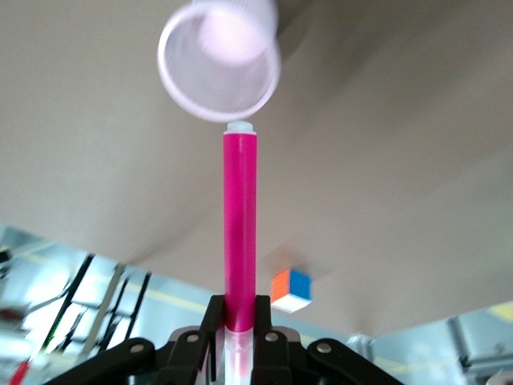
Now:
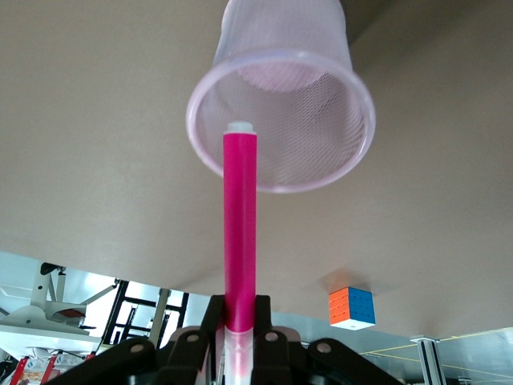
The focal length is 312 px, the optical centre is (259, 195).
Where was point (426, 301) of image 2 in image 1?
[358, 287]
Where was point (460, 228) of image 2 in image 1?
[375, 203]
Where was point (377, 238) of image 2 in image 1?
[311, 210]
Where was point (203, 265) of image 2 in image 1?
[160, 234]
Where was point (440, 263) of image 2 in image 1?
[364, 241]
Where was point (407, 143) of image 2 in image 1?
[327, 116]
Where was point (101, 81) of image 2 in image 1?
[95, 36]
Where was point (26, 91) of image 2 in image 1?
[29, 38]
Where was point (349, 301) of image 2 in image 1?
[290, 279]
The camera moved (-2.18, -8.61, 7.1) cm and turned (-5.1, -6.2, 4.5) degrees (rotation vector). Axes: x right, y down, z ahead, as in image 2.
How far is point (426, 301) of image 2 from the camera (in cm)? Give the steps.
In image 1: (358, 287)
Lens distortion: small
Corrected for the turn = (358, 287) rotated by (5.1, 6.2, -4.5) degrees = (400, 251)
Shift in y = 251 - 301 = -50 px
Pixels from centre = 251 - 195 = 56 px
Depth = (focal length * move down - pixels from centre * move ahead) / shift = (312 * (-8.61) - 56 * 7.1) / (-50) = (-2686.32 - 397.6) / (-50) = -3083.92 / (-50) = 61.7 cm
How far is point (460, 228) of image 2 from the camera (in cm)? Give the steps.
In image 1: (375, 203)
Lens distortion: small
Corrected for the turn = (375, 203) rotated by (5.1, 6.2, -4.5) degrees = (415, 164)
Shift in y = 164 - 228 = -64 px
Pixels from centre = 164 - 195 = -31 px
Depth = (focal length * move down - pixels from centre * move ahead) / shift = (312 * (-8.61) - (-31) * 7.1) / (-64) = (-2686.32 - (-220.1)) / (-64) = -2466.22 / (-64) = 38.5 cm
